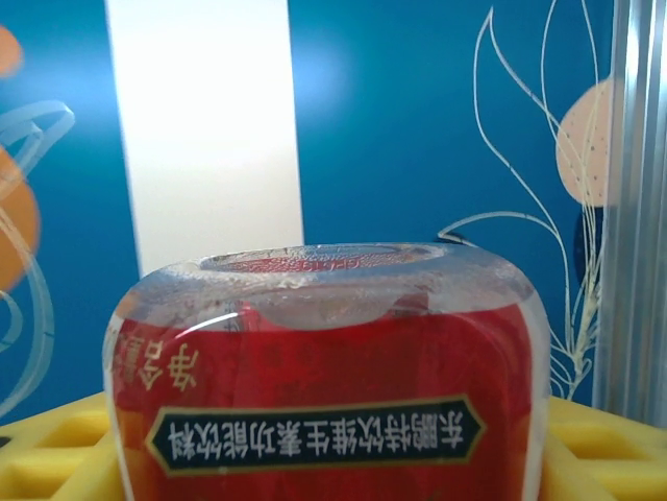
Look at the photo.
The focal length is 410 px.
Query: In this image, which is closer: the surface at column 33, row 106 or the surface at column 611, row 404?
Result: surface at column 33, row 106
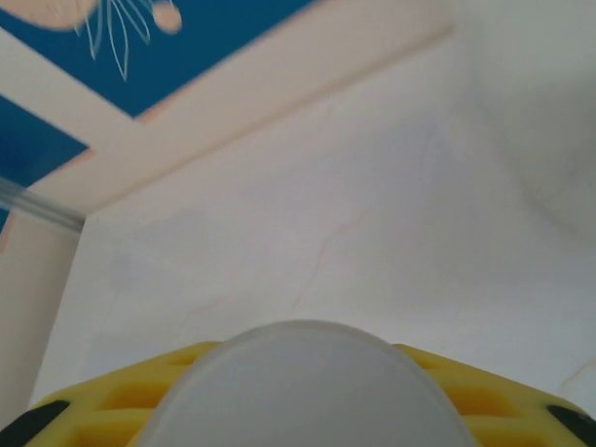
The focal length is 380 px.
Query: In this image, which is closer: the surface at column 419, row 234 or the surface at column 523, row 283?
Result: surface at column 523, row 283
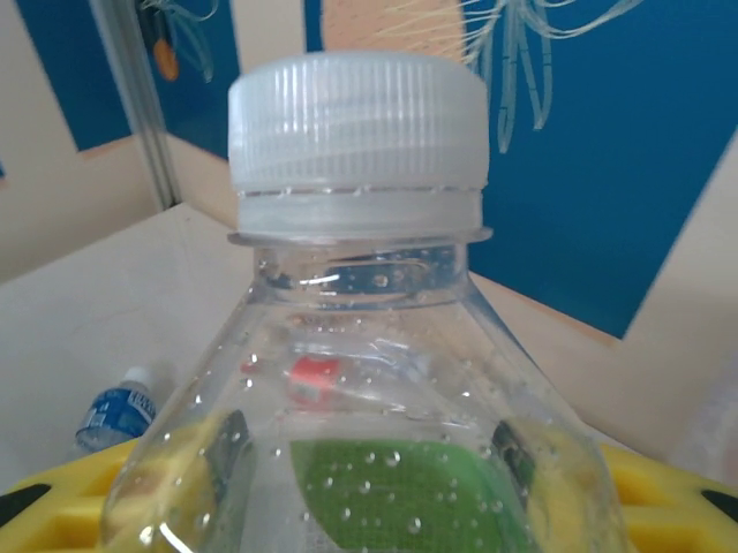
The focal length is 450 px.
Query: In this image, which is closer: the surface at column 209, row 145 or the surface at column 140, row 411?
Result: surface at column 140, row 411
